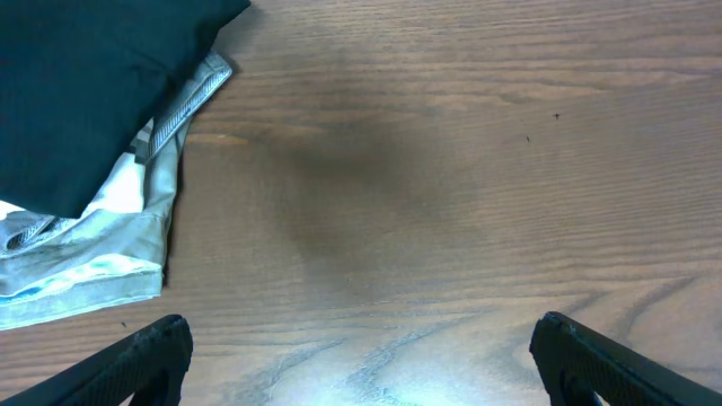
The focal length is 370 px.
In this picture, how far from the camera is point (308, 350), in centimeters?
29.2 cm.
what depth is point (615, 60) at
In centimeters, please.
35.6 cm.
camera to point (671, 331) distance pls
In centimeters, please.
29.5 cm.
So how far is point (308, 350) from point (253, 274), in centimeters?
7.6 cm.
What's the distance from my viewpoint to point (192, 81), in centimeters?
29.9 cm.
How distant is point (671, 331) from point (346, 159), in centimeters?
30.4 cm.
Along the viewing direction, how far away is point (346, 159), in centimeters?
33.1 cm.
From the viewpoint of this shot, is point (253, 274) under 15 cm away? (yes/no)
No.
